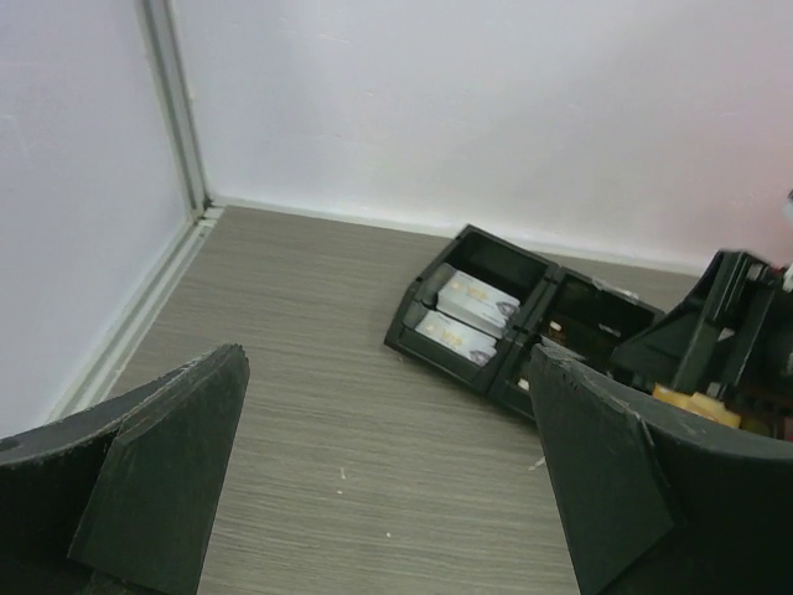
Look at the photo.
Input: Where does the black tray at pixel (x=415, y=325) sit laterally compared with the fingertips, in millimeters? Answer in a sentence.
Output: The left/right gap between the gripper fingers and the black tray at pixel (x=415, y=325) measures 26 millimeters to the right.
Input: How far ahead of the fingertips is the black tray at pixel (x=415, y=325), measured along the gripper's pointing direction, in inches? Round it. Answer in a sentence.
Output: Along the gripper's pointing direction, the black tray at pixel (x=415, y=325) lies ahead of the fingertips by 10 inches.
